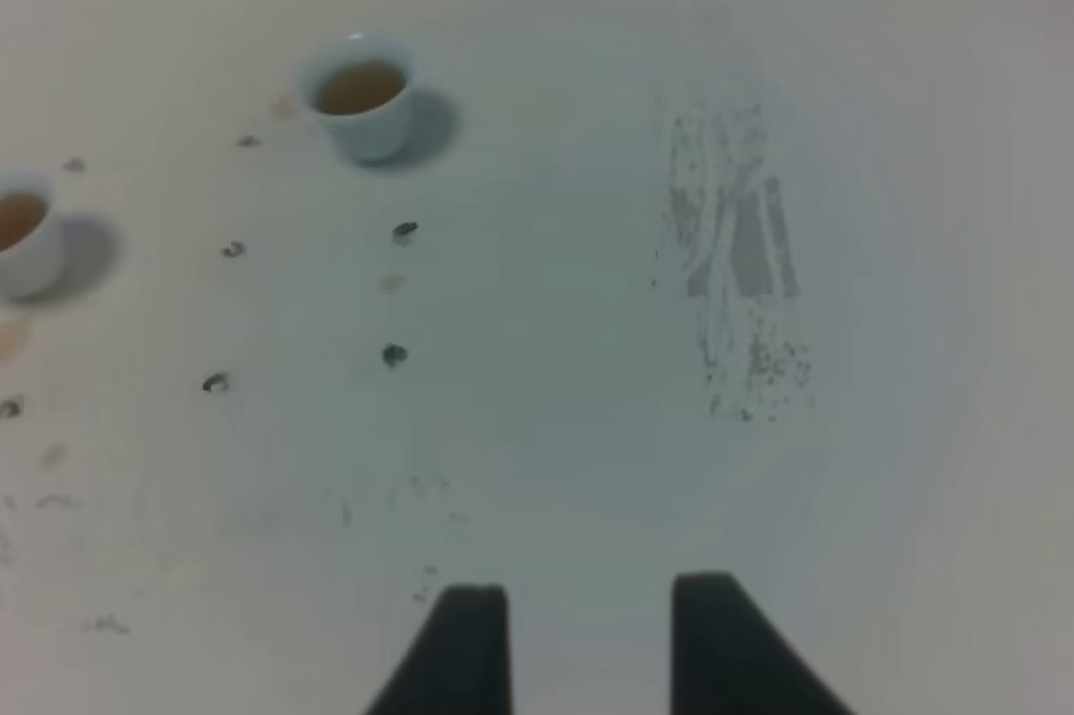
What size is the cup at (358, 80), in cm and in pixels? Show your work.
Actual size ≈ 5.0 cm
Opposite edges: (332, 48), (405, 137)
Size in pixels = √((405 − 332)² + (137 − 48)²) = 115 px
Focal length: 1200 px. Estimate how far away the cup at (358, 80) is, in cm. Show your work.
Depth = focal length × actual size ÷ size in pixels = 1200 × 5.0 ÷ 115 = 52.2 cm
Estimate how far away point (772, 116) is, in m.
0.529
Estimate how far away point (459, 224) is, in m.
0.519
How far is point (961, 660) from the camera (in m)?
0.360
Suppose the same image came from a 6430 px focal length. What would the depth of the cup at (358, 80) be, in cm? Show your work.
Depth = focal length × actual size ÷ size in pixels = 6430 × 5.0 ÷ 115 = 279.6 cm
